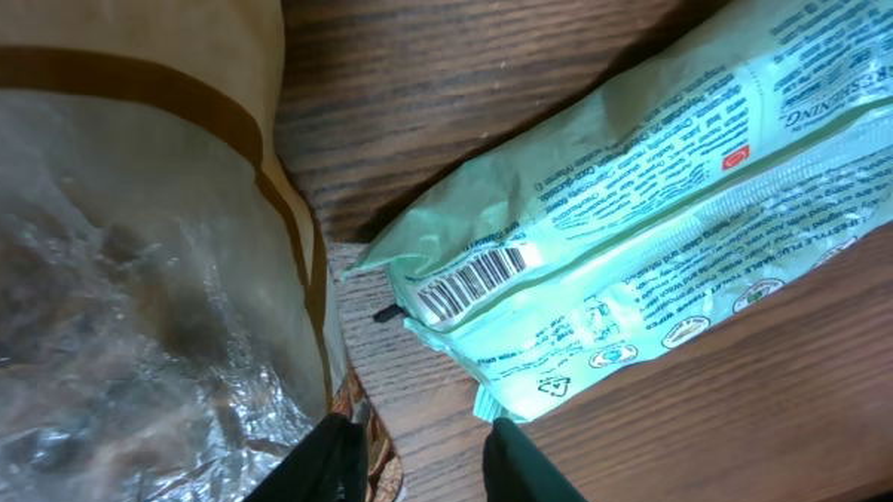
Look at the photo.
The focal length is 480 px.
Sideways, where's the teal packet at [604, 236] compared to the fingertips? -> 0.041 m right.
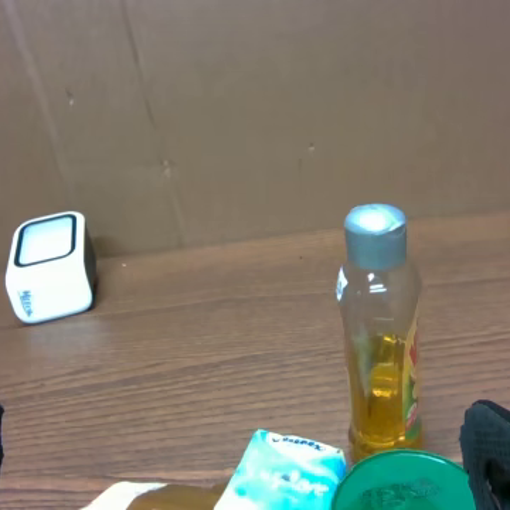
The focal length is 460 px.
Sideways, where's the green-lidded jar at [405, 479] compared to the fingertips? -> 0.068 m right.
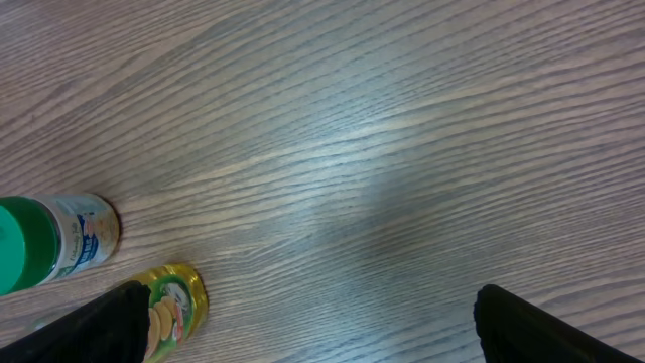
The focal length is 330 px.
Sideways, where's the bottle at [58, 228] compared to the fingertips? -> 0.186 m left.
